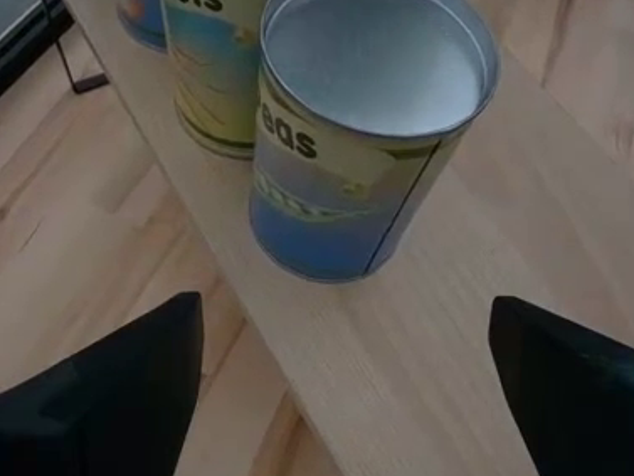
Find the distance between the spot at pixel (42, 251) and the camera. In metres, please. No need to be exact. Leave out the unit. 0.36
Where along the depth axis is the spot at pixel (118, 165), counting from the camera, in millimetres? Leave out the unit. 395
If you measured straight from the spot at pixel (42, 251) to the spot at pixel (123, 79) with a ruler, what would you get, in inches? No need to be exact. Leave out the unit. 6
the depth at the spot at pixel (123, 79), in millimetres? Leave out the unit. 253
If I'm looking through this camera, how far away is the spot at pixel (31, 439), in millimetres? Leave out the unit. 53
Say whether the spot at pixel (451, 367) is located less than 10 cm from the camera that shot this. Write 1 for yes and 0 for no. 0
